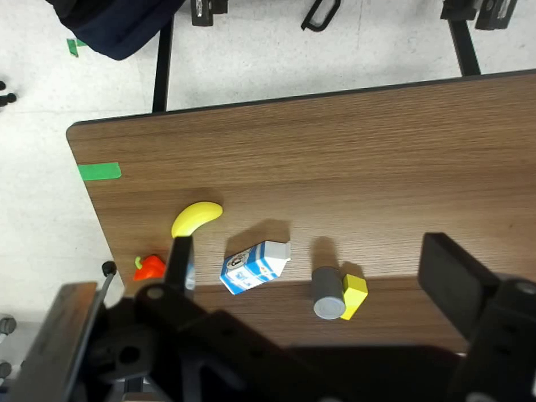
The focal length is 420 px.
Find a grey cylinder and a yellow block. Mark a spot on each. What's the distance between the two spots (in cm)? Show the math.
Grey cylinder: pixel (328, 292), depth ~ 57.4 cm
Yellow block: pixel (354, 295), depth ~ 59.0 cm
Offset across the image ~ 4.1 cm
Depth offset = 59.0 - 57.4 = 1.6 cm
Total distance = sqrt(offset across the image**2 + depth offset**2) = sqrt(4.1**2 + 1.6**2) = 4.4 cm
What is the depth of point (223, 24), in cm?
115.9
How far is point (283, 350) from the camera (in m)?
0.087
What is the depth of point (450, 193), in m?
0.530
